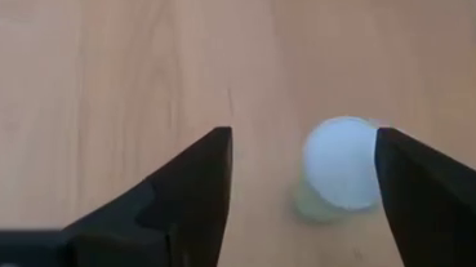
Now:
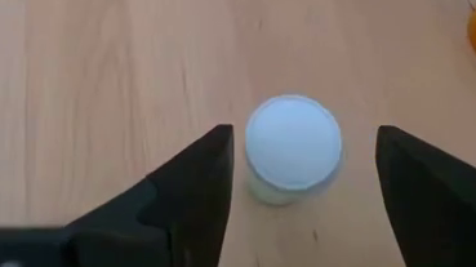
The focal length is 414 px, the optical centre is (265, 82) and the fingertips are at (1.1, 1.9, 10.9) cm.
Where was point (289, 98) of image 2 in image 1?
[344, 120]
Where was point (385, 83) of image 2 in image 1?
[426, 104]
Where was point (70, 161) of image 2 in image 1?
[119, 171]
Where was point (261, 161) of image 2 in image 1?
[316, 180]
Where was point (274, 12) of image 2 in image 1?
[315, 31]
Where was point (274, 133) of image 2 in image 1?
[328, 152]
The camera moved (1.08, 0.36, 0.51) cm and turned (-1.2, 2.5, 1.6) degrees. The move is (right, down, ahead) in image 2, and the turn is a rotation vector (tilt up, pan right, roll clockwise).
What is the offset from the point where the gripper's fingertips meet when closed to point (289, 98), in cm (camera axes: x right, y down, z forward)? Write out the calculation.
Same point in image 1: (344, 120)
Lens distortion: small
Corrected for the turn = (344, 120) rotated by (1.2, -2.5, -1.6) degrees = (326, 109)
Parallax in x = 326 − 289 = 37 px
Pixels from centre = 326 − 265 = 61 px
Depth = (focal length × move right − pixels from centre × move ahead) / parallax = (414 × 1.08 − 61 × 0.51) / 37 = (447.12 − 31.11) / 37 = 416.01 / 37 = 11.2 cm
Right of the camera = (x − centre x) × depth / focal length = (289 − 265) × 11.2 / 414 = 0.6 cm
Down from the camera = (y − centre y) × depth / focal length = (98 − 82) × 11.2 / 414 = 0.4 cm
Offset = (right, down, depth) − fingertips = (0.6, 0.4, 11.2) − (1.1, 1.9, 10.9) = (-0.5, -1.5, 0.3) cm
Between the fingers? maybe
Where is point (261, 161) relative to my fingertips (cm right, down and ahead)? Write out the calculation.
Same point in image 1: (316, 180)
Lens distortion: small
Corrected for the turn = (316, 180) rotated by (1.2, -2.5, -1.6) degrees = (300, 169)
Parallax in x = 300 − 261 = 39 px
Pixels from centre = 300 − 265 = 35 px
Depth = (focal length × move right − pixels from centre × move ahead) / parallax = (414 × 1.08 − 35 × 0.51) / 39 = (447.12 − 17.85) / 39 = 429.27 / 39 = 11.0 cm
Right of the camera = (x − centre x) × depth / focal length = (261 − 265) × 11.0 / 414 = -0.1 cm
Down from the camera = (y − centre y) × depth / focal length = (161 − 82) × 11.0 / 414 = 2.1 cm
Offset = (right, down, depth) − fingertips = (-0.1, 2.1, 11.0) − (1.1, 1.9, 10.9) = (-1.2, 0.2, 0.1) cm
Between the fingers? yes
